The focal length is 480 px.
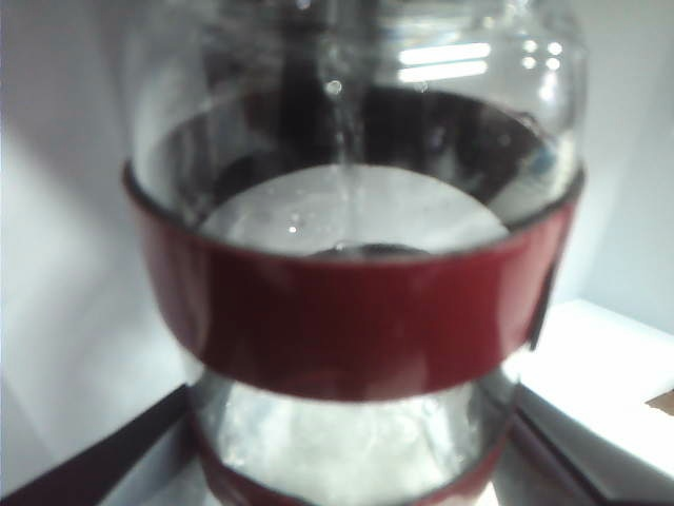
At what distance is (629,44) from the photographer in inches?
7.90

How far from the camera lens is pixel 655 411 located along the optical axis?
0.20 m

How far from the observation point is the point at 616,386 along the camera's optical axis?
208 mm

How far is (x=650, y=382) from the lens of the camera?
0.21 metres

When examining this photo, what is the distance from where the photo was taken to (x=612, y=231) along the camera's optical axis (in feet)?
0.77

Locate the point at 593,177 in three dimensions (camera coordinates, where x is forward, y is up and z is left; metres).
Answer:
(0.233, 0.037, -0.120)

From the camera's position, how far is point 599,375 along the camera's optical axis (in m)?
0.21

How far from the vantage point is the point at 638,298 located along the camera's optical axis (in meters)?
0.23

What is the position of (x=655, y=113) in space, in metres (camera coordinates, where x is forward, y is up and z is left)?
(0.202, 0.059, -0.130)

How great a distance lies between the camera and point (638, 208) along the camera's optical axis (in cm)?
22.1

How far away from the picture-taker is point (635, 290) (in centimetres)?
23.2

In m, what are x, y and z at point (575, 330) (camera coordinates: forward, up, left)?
(0.235, -0.037, -0.112)
